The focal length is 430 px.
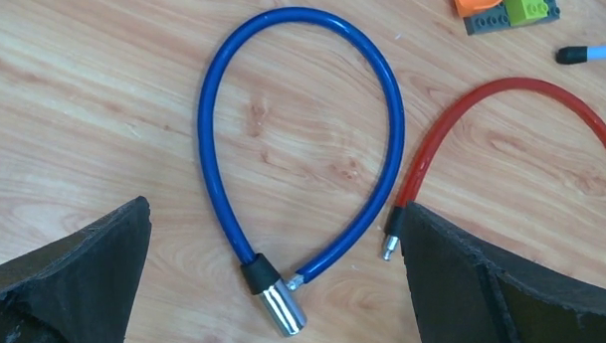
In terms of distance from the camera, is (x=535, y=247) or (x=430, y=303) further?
(x=535, y=247)

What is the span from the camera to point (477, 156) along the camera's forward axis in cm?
42.1

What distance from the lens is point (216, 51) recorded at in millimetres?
325

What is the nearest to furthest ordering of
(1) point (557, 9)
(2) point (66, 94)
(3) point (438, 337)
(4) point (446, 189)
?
(3) point (438, 337)
(2) point (66, 94)
(4) point (446, 189)
(1) point (557, 9)

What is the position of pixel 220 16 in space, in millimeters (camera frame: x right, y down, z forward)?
(-64, -121, 328)

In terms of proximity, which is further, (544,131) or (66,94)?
(544,131)

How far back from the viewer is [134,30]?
0.987 feet

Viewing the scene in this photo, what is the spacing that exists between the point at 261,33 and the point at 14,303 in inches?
11.93

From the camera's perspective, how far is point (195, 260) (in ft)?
1.001

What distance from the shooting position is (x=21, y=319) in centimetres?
7.1

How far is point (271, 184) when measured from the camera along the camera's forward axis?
333 millimetres

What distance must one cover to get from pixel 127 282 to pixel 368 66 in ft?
1.002

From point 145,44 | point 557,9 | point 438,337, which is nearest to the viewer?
point 438,337

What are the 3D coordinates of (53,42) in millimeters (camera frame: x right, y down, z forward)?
(-169, -88, 278)

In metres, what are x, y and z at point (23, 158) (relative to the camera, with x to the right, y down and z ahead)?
(-0.180, -0.008, 0.266)

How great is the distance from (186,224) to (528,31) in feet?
1.341

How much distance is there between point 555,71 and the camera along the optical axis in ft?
1.568

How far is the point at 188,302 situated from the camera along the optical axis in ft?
0.988

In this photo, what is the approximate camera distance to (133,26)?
0.986ft

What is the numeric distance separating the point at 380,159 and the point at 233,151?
0.131 m

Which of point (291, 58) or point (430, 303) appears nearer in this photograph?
point (430, 303)

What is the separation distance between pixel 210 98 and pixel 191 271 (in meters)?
0.125

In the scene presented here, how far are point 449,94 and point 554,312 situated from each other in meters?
0.370
